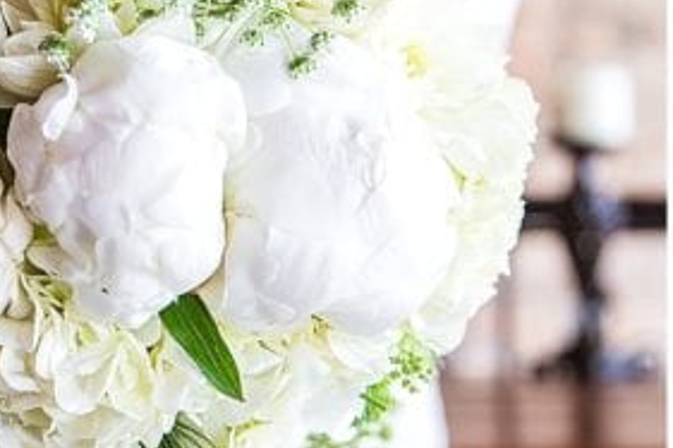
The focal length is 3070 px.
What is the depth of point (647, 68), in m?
4.440
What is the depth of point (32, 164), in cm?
102.3
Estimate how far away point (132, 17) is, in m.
1.045
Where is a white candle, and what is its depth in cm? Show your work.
Pixel: (597, 106)
Edges: (590, 63), (604, 149)
Span in pixels = sqrt((604 - 590)^2 + (149 - 63)^2) = 87 px
Physical span ≈ 8.9 cm
Depth = focal length * physical span / span in pixels = 3070 * 8.9 / 87 = 314.1 cm
